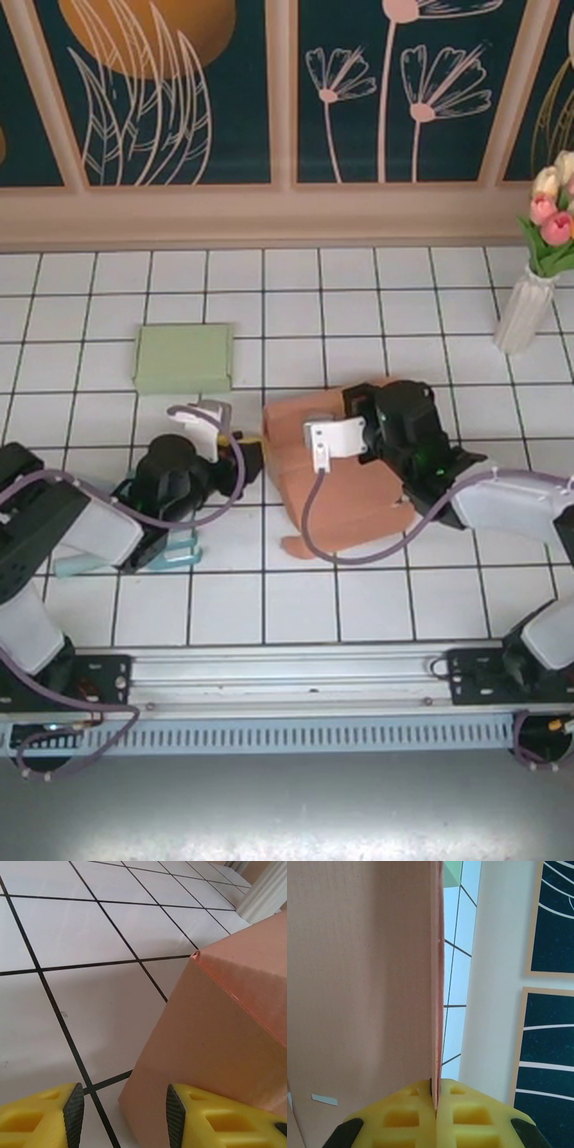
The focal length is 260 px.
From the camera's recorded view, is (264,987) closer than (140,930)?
Yes

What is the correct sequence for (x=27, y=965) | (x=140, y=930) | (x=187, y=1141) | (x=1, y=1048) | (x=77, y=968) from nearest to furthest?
(x=187, y=1141) → (x=1, y=1048) → (x=27, y=965) → (x=77, y=968) → (x=140, y=930)

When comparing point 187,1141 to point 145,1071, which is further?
point 145,1071

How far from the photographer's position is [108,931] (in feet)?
0.868

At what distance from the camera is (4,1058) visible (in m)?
0.140

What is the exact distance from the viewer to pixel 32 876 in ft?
0.882

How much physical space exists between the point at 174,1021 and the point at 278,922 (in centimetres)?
7.8

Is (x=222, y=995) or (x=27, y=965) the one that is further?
(x=27, y=965)

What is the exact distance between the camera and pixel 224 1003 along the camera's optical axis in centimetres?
8.0

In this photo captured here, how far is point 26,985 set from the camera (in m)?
0.178

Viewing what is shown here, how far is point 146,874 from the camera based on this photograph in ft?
1.342

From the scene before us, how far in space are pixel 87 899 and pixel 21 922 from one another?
0.096 meters

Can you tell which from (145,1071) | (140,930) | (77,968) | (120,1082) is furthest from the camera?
(140,930)

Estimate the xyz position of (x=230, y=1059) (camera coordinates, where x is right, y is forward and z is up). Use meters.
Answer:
(0.026, 0.079, -0.017)

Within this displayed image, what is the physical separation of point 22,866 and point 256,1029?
30.8 centimetres

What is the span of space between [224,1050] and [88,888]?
287 millimetres

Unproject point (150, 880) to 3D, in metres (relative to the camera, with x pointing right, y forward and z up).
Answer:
(0.011, 0.399, 0.194)

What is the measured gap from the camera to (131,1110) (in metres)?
0.137

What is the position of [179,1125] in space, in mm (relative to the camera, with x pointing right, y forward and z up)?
(11, 79, -37)

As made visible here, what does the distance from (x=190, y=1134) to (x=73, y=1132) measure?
0.039 metres

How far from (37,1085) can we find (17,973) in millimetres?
86

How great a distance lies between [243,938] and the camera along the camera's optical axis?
0.331ft

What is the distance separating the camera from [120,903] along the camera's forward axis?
0.313 meters
